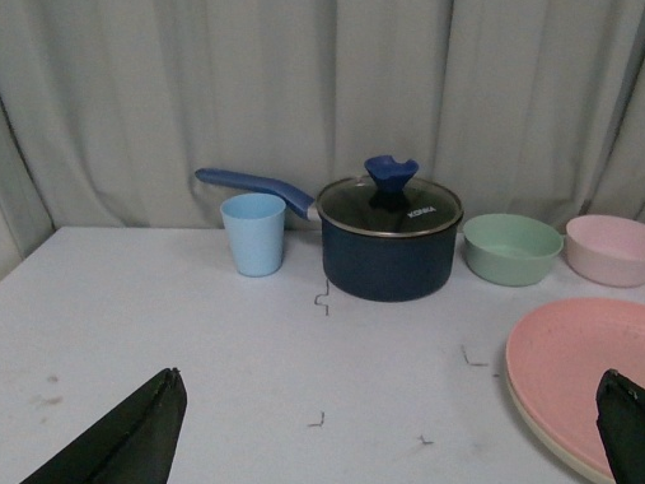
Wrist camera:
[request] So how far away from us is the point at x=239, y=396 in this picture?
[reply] ~44.9 cm
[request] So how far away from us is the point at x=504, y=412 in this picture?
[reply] ~42.7 cm
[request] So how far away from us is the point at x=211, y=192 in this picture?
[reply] ~69.5 cm
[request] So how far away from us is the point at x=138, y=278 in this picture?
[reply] ~62.4 cm
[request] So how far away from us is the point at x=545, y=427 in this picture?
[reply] ~36.8 cm
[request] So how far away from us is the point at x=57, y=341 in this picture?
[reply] ~52.3 cm
